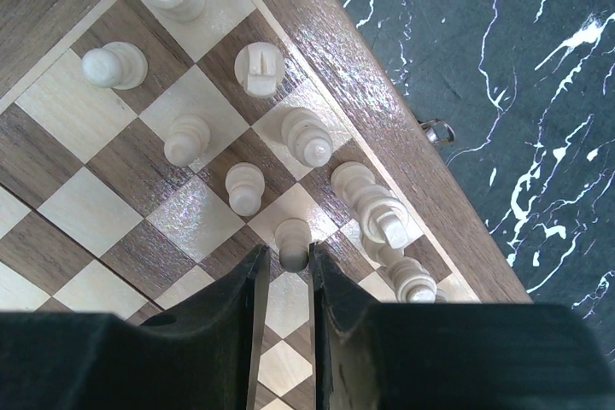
Query: The board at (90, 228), left or right of the fingertips, and how much, in millimetres?
Result: Left: 82mm
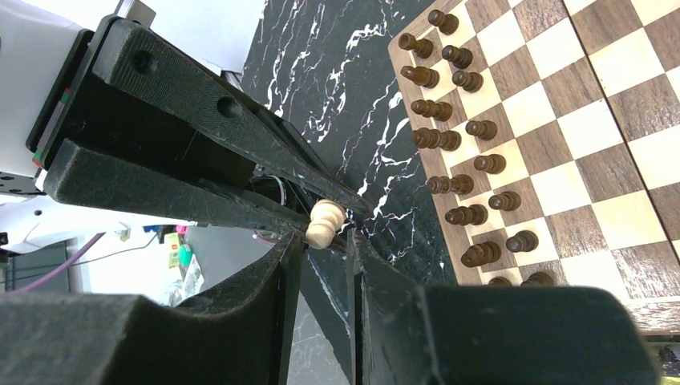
Query: The board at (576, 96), left or right of the fingertips, and how much, in millimetres?
Result: Right: 166mm
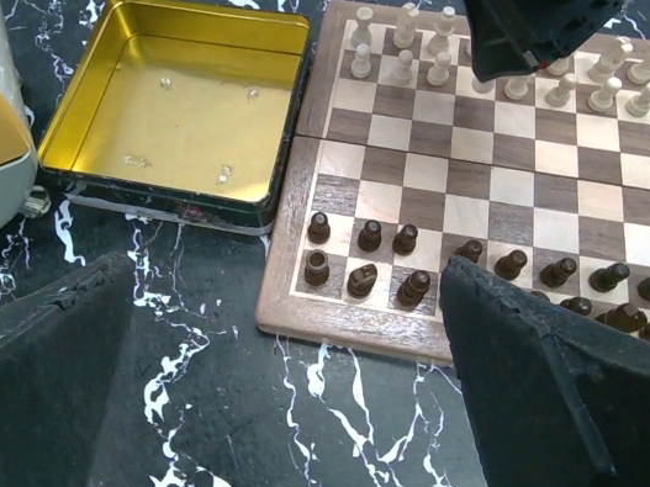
Query: The gold tray at (170, 120), left or right of the fingertips, and how much, in millimetres?
Result: Left: 99mm
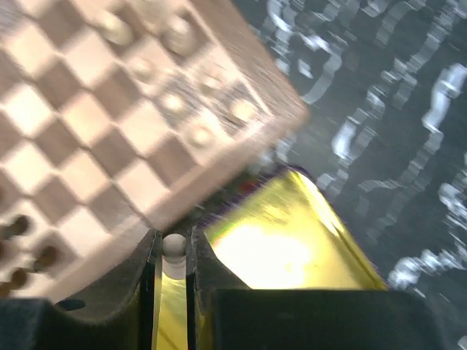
Query: The board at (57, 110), left or right of the fingertips, and how much, in millimetres?
Result: Left: 88mm
